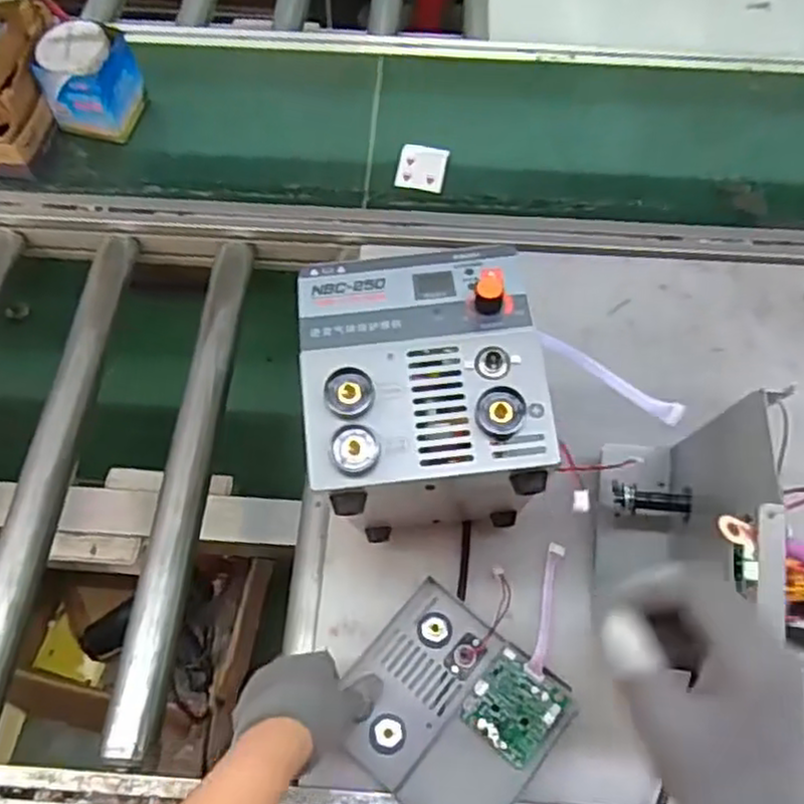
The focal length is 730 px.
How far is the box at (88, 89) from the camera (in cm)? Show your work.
Opposite edges: (90, 21), (90, 137)
Physical size ≈ 15.1 cm
Apparent size = 137 − 21 = 116 px
Distance = focal length × physical size / apparent size = 730 × 15.1 / 116 = 95.0 cm
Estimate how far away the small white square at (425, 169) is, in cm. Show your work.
Opposite edges: (398, 164), (445, 172)
Physical size ≈ 6.3 cm
Apparent size = √((445 − 398)² + (172 − 164)²) = 48 px
Distance = focal length × physical size / apparent size = 730 × 6.3 / 48 = 95.8 cm
